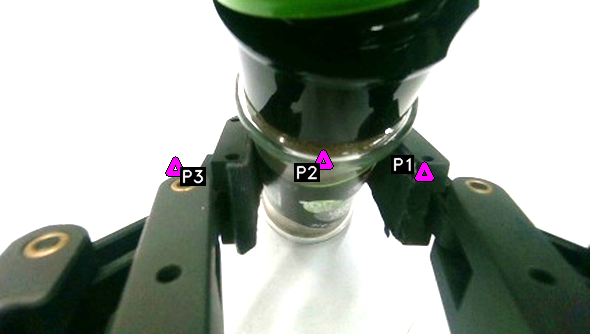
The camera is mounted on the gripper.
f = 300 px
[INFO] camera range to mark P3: 14.6 centimeters
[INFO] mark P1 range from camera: 6.7 centimeters
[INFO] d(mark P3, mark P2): 10.8 centimeters
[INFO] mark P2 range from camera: 5.9 centimeters
